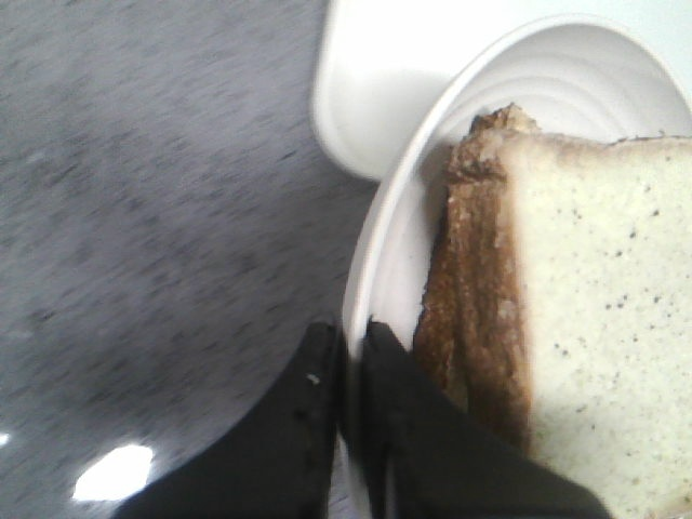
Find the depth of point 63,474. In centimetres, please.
approximately 18.9 centimetres

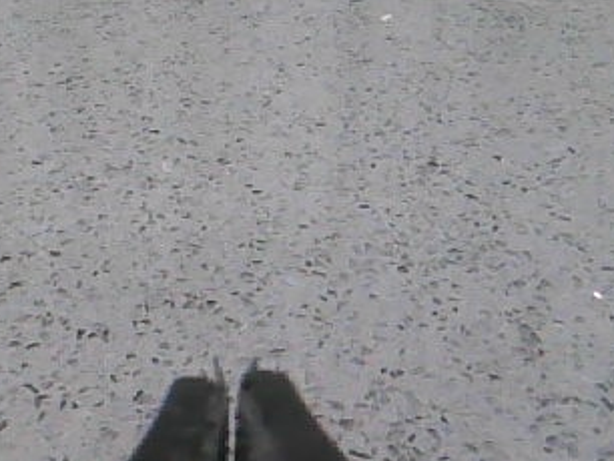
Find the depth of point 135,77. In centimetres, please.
approximately 29.4 centimetres

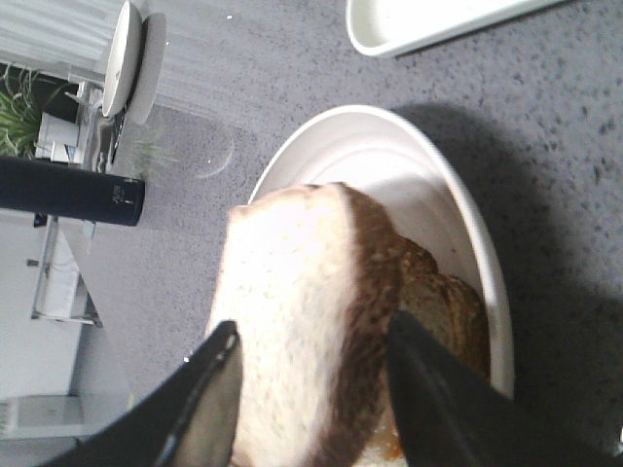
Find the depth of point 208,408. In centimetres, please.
approximately 8.3 centimetres

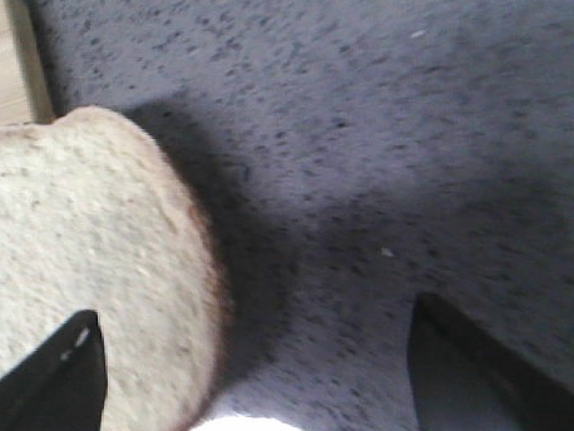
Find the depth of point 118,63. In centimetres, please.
approximately 21.6 centimetres

